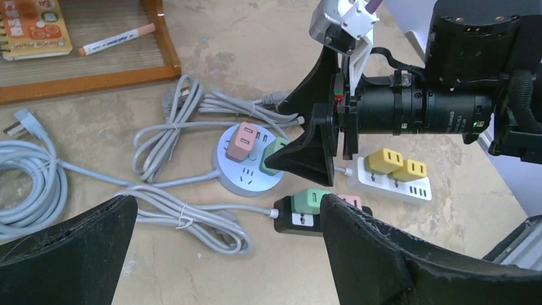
If this photo were flipped upside down, would the green plug at column 306, row 199 appear above the pink plug at column 241, row 146? Answer: yes
In the camera's view, which way, left or right, should the yellow plug at column 384, row 161 be pushed to move it away from the gripper? Answer: right
Counting pixel rows from the top of the image, which of the pink plug at column 241, row 146 or the green plug at column 306, row 199 has the higher row index? Answer: the green plug
Would sliding the pink plug at column 241, row 146 a little leftward in the image bring it nearer to the yellow plug at column 384, row 161? Answer: no
